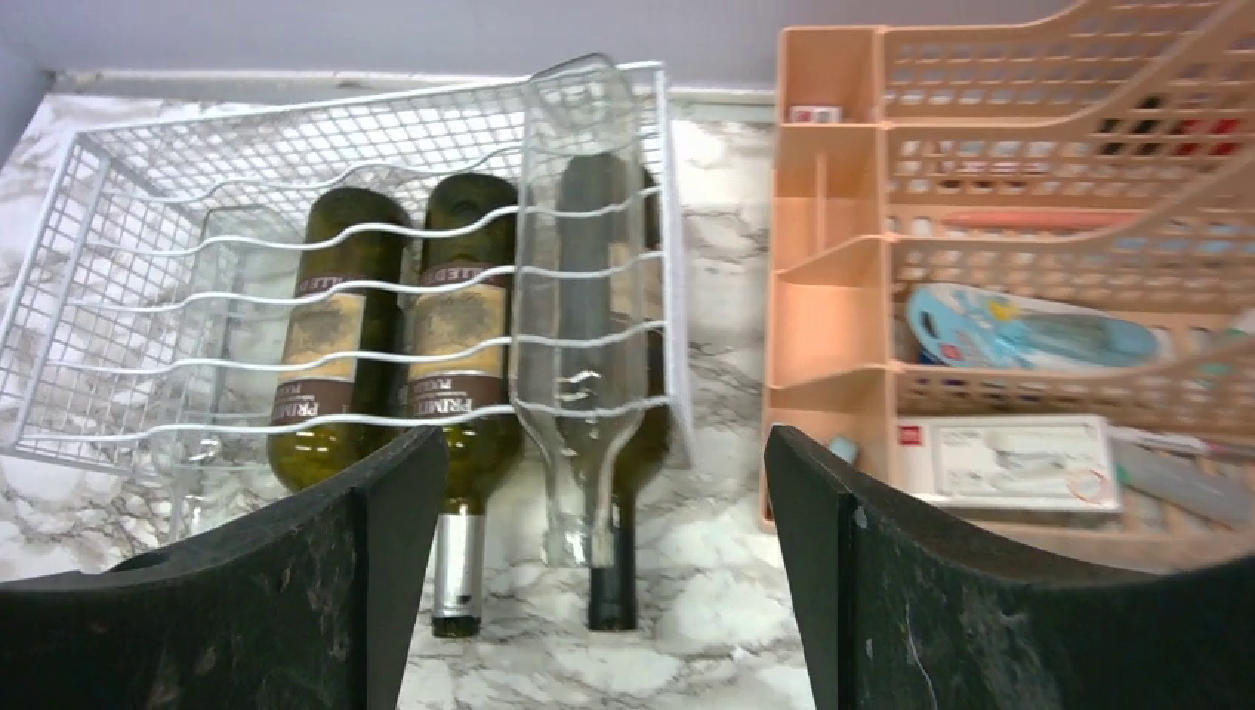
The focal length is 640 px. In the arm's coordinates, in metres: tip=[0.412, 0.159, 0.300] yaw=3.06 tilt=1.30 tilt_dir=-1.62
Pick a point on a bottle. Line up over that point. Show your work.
Bottle: pixel (351, 321)
Where the gripper would land: (678, 570)
Error right in the image: about -0.199 m
Error up in the image: about 0.145 m
Image right, in the arm's axes = (cos(yaw), sin(yaw)) = (cos(3.06), sin(3.06)) = (-0.997, 0.082)
Image up, in the arm's axes = (-sin(yaw), cos(yaw)) = (-0.082, -0.997)
Move = error right * image right + error up * image up = -0.199 * (-0.997, 0.082) + 0.145 * (-0.082, -0.997) = (0.187, -0.161) m
Goal = tip + move = (0.412, 0.159) + (0.187, -0.161) = (0.599, -0.002) m
Length of the move = sqrt(0.187^2 + (-0.161)^2) = 0.247 m
Lined up before the move (within 0.02 m)? 0.247 >= 0.02, so no
